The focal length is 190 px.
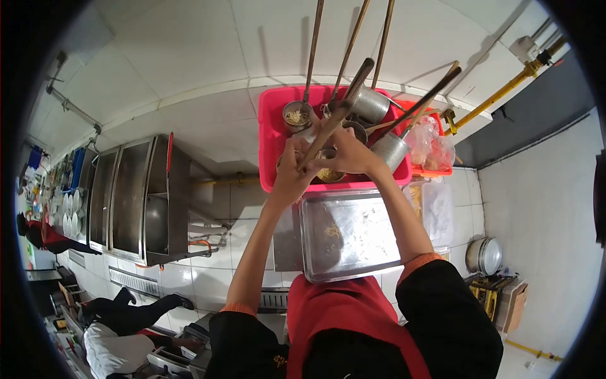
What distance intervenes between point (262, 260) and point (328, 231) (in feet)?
1.043

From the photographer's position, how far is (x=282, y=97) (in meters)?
0.583

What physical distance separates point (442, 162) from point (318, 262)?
604mm

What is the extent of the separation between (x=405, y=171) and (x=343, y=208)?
0.245 meters

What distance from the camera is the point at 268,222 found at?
1.178 feet

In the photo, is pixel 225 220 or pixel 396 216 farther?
pixel 225 220

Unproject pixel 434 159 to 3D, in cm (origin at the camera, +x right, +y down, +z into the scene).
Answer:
(47.2, -15.4, 63.9)

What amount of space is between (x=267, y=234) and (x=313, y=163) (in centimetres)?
16.5

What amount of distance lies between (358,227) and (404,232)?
307mm

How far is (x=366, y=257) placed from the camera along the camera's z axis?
0.647 metres

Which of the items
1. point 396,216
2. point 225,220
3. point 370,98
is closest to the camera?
point 396,216

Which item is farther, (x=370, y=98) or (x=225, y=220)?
(x=225, y=220)

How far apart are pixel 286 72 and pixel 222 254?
1420 mm

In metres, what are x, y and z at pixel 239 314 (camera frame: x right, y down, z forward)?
(-0.222, 0.345, 0.473)

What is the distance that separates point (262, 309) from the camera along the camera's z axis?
4.696 ft

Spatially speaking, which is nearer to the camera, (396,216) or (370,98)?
(396,216)

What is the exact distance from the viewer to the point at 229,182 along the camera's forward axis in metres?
1.493

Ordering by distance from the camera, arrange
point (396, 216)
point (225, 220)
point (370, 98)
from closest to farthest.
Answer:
point (396, 216)
point (370, 98)
point (225, 220)

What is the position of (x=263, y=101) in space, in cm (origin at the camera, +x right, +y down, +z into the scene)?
(-15.9, -30.8, 54.5)

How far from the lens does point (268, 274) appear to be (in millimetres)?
1429

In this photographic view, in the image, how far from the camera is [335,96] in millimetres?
575

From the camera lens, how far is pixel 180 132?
749 mm

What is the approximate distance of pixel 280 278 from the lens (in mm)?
1442
